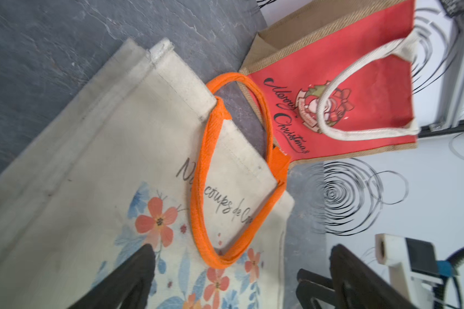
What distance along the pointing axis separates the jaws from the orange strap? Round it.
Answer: Counting only the direction the gripper points, the orange strap is ahead of the jaw tips by 10 inches.
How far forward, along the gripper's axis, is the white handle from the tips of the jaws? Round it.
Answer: The forward offset of the white handle from the gripper's fingertips along the tool axis is 7 inches.
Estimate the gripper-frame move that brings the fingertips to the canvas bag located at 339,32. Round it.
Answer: Using the gripper's own axes, the move from the fingertips to the canvas bag located at 339,32 is 5 inches right, 4 inches up and 8 inches forward.
